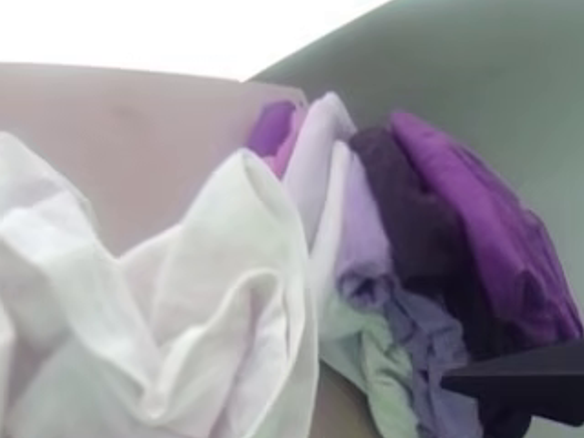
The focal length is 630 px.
estimated depth of point <486, 347> (millimeters) = 485
distance between point <455, 172> and point <486, 347> (millimeters) = 143
point <537, 196> vs point <373, 225> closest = point <373, 225>
point <351, 188> camera depth (millimeters) = 460
shallower of point <486, 88> and point <455, 172> = point <455, 172>
point <453, 207> distance to camera (millimeters) = 439
